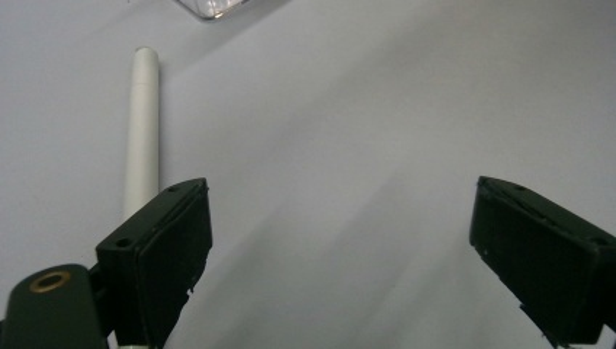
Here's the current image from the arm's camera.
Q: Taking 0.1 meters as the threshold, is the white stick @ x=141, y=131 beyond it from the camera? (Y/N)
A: Y
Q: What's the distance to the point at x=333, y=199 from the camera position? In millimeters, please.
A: I'd estimate 133 millimeters.
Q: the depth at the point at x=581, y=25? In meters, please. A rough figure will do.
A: I'd estimate 0.19 meters.
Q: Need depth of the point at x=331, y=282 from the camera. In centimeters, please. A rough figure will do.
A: 12 centimeters from the camera.
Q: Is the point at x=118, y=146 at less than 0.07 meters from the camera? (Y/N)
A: N
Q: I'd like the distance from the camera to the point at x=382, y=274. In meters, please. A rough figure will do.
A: Somewhere near 0.12 meters.
